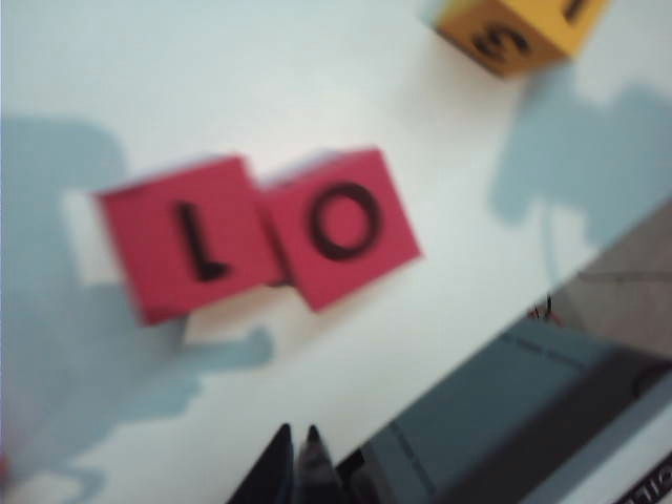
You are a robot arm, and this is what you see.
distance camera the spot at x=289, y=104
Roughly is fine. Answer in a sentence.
Measured from the camera, the spot at x=289, y=104 is 230 millimeters away.
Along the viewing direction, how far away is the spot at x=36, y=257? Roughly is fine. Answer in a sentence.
The spot at x=36, y=257 appears at a camera distance of 208 millimeters.
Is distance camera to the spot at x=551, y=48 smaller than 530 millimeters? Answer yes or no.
Yes.
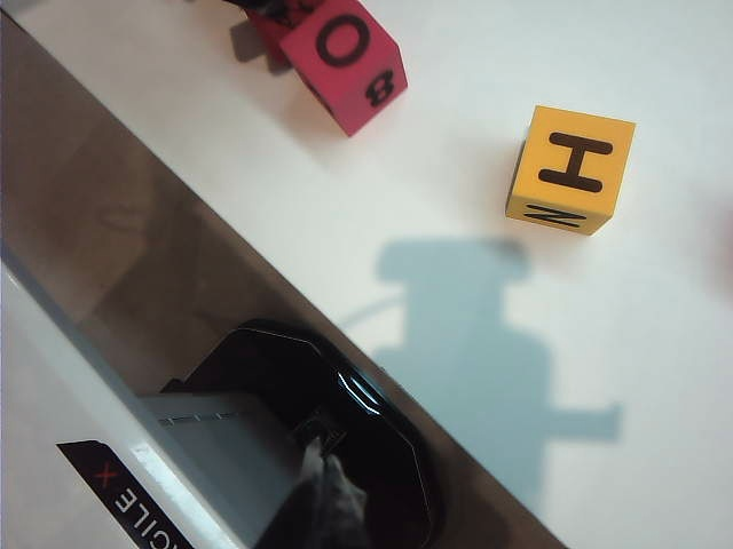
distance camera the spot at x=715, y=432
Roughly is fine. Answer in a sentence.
Measured from the camera, the spot at x=715, y=432 is 282 millimeters away.
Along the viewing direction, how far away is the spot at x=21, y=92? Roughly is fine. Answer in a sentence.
The spot at x=21, y=92 appears at a camera distance of 1300 millimeters.
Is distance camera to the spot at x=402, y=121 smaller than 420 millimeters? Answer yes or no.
Yes.
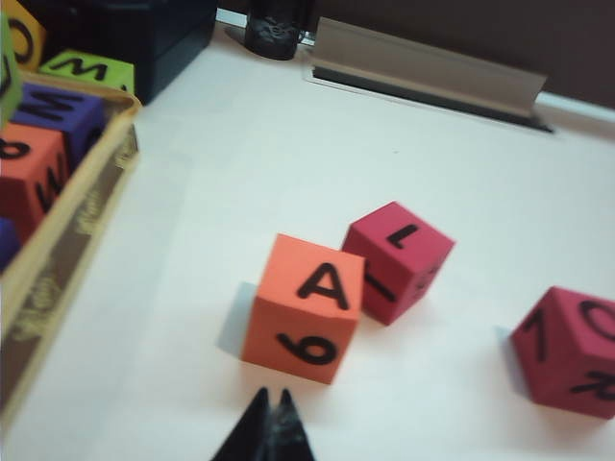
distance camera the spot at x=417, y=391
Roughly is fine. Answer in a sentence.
Measured from the camera, the spot at x=417, y=391 is 249 millimeters away.
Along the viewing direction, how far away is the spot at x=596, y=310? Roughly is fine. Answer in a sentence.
The spot at x=596, y=310 appears at a camera distance of 259 millimeters.
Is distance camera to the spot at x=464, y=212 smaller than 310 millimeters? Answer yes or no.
No.
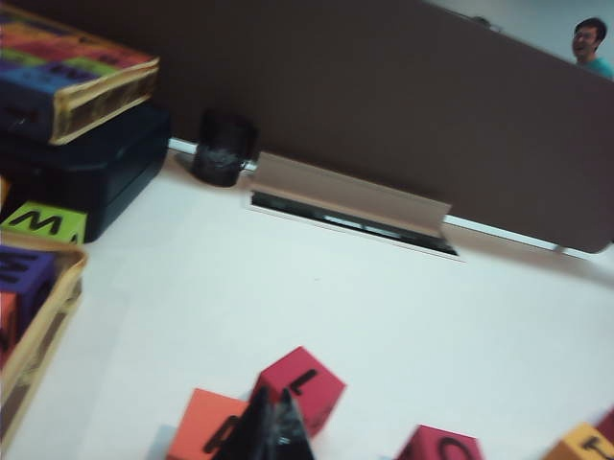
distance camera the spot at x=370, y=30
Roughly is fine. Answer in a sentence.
Measured from the camera, the spot at x=370, y=30 is 669 millimeters away.
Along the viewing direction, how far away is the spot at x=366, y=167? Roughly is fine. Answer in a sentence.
The spot at x=366, y=167 appears at a camera distance of 790 millimeters.
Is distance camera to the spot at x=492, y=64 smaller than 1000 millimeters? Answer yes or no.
Yes.
